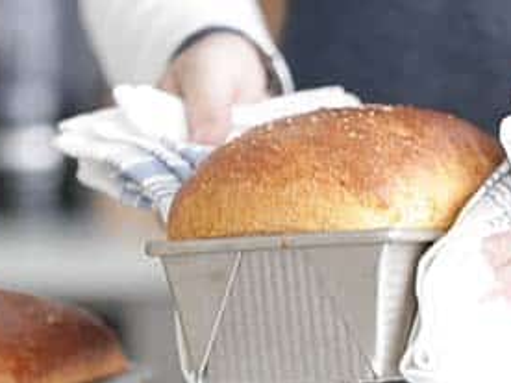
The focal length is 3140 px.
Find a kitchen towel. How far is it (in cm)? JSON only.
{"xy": [452, 271], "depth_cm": 142.9}
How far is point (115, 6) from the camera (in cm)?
200.6
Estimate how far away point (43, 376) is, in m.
1.548
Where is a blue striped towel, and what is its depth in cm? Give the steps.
Location: (160, 141)
Endpoints: (63, 152), (352, 97)
Size in the image = √((352 − 63)² + (152 − 97)²) = 294 px
True size ≈ 15.3 cm
Depth = focal length × true size / size in the image = 3140 × 15.3 / 294 = 163.4 cm
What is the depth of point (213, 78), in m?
1.771
